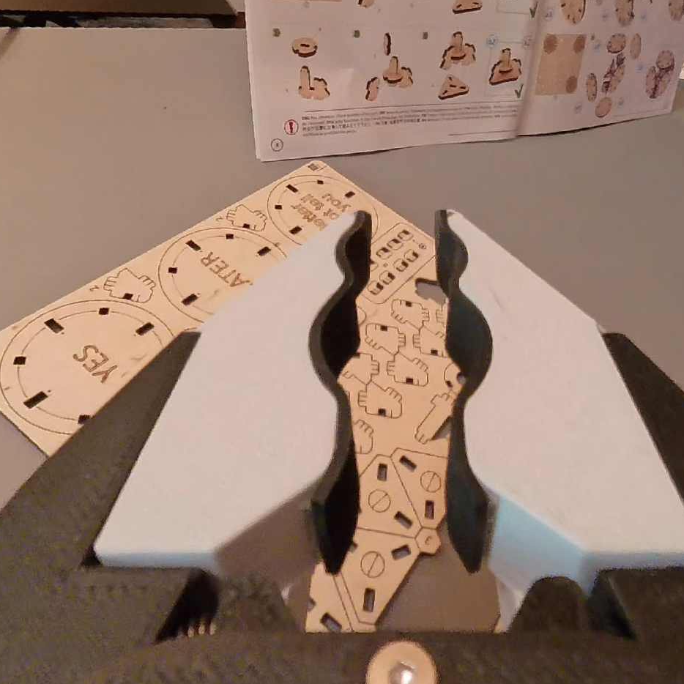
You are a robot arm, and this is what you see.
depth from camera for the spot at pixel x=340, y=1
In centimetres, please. It's roughly 27.7 centimetres from the lens.
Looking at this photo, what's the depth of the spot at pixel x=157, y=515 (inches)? 2.9 inches, roughly.
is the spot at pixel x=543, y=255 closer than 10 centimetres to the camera Nope.
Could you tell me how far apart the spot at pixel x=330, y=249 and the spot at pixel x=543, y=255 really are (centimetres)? Best guess: 21.6 centimetres.
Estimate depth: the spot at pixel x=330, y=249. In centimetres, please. 11.7 centimetres from the camera.
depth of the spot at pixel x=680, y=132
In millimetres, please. Roughly 424 millimetres from the viewpoint.
